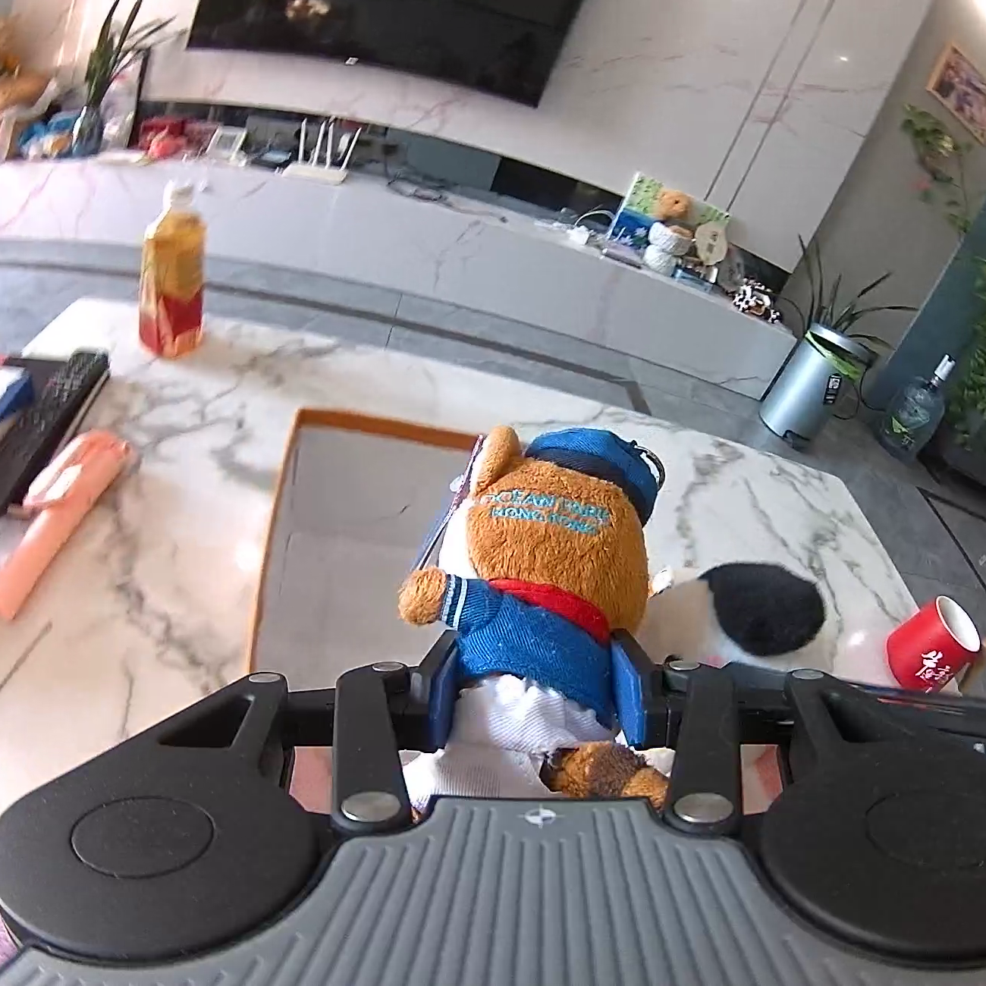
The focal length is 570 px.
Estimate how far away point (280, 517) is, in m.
0.34
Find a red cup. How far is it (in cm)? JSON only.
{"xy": [936, 642], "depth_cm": 48.5}
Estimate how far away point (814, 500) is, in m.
0.76
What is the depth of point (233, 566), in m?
0.36
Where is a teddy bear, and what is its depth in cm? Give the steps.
Position in the image: (539, 569)
Edge pixels: (403, 619), (642, 617)
Size in pixels = √((642 − 403)² + (619 − 617)²) = 239 px
Physical size ≈ 6.6 cm
Distance = focal length × physical size ÷ size in pixels = 570 × 6.6 ÷ 239 = 15.7 cm
